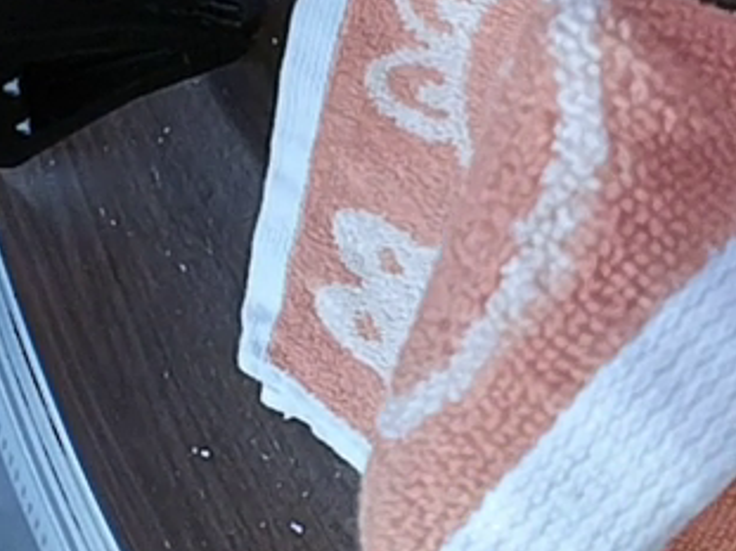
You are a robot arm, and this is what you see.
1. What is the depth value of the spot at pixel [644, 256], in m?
0.064 m.
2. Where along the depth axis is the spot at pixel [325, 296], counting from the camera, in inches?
7.7 in.
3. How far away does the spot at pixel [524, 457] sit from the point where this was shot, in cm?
6.5 cm.
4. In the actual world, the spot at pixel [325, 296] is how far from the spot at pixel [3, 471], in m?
0.393 m.
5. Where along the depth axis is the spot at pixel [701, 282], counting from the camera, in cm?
6.3 cm.
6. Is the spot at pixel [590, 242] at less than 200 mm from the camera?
Yes.
